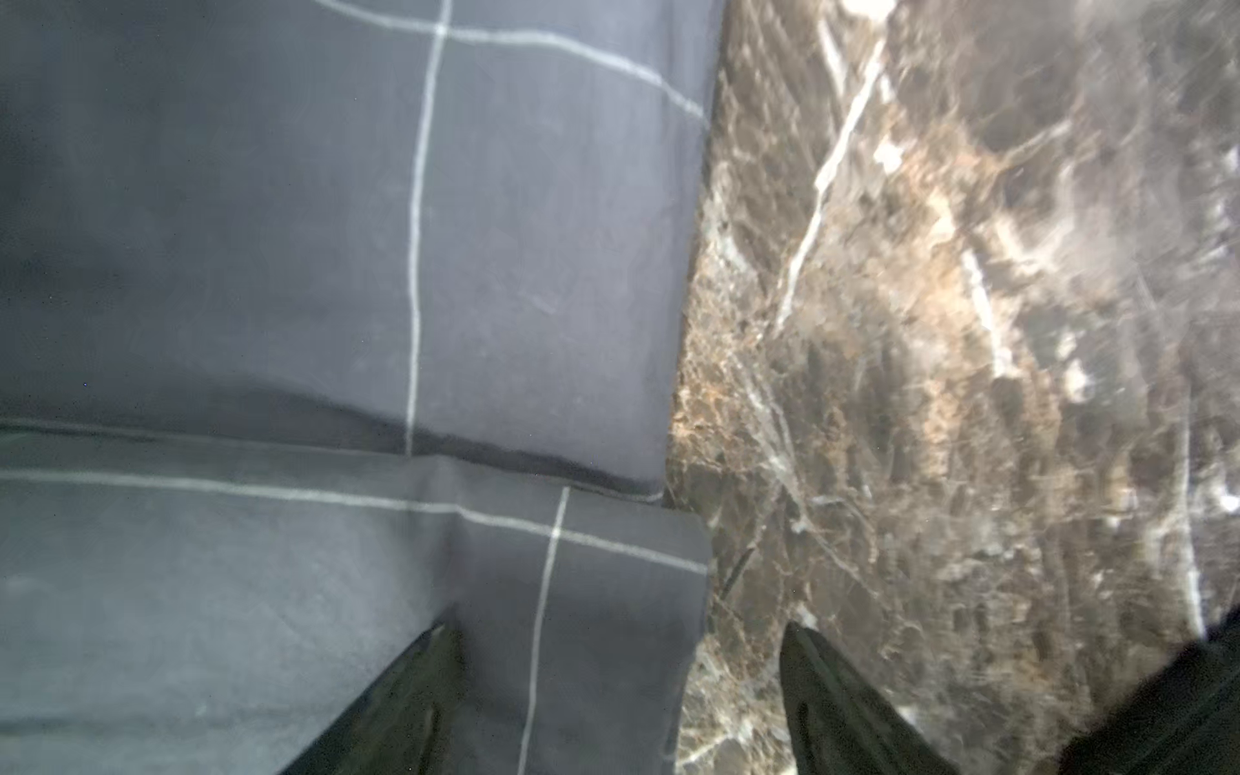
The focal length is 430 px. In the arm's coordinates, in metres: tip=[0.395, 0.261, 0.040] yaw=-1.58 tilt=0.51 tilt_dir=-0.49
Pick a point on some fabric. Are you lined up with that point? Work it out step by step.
Fabric: at (346, 221)
Spot straight below the gripper: (613, 635)
Gap right in the picture ≈ -0.056 m
Gap up in the picture ≈ 0.084 m
Picture right, in the arm's axes = (cos(yaw), sin(yaw)) = (cos(-1.58), sin(-1.58)) = (-0.009, -1.000)
Picture up, in the arm's axes = (-sin(yaw), cos(yaw)) = (1.000, -0.009)
Move = gap right * picture right + gap up * picture up = -0.056 * (-0.009, -1.000) + 0.084 * (1.000, -0.009) = (0.085, 0.055) m
Target = tip + move = (0.395, 0.261) + (0.085, 0.055) = (0.480, 0.316) m
Distance to move = sqrt(0.085^2 + 0.055^2) = 0.101 m
Lined up (within 0.02 m)? 0.101 >= 0.02, so no
